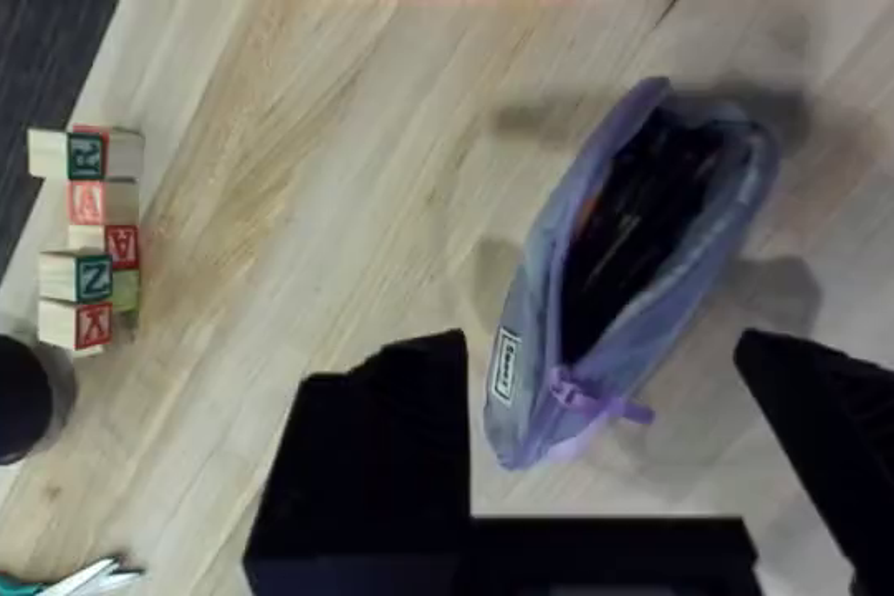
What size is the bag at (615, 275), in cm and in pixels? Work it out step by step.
Real span ≈ 20.8 cm
Edge pixels: (517, 467), (703, 105)
Span in pixels = √((703 - 517)² + (467 - 105)²) = 407 px
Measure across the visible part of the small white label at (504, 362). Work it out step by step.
Real span ≈ 3.9 cm
Edge pixels: (500, 400), (509, 331)
Span in pixels = √((509 - 500)² + (400 - 331)²) = 70 px
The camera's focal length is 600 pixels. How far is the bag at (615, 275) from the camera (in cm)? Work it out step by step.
Distance = focal length · real span / span in pixels = 600 · 20.8 / 407 = 30.7 cm
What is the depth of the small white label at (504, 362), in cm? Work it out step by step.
Distance = focal length · real span / span in pixels = 600 · 3.9 / 70 = 33.4 cm
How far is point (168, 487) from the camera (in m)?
0.47
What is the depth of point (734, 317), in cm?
34.9
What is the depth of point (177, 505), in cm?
47.5
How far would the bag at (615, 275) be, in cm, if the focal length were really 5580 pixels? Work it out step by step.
Distance = focal length · real span / span in pixels = 5580 · 20.8 / 407 = 285.2 cm
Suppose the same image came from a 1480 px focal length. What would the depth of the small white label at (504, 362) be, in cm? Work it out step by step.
Distance = focal length · real span / span in pixels = 1480 · 3.9 / 70 = 82.5 cm
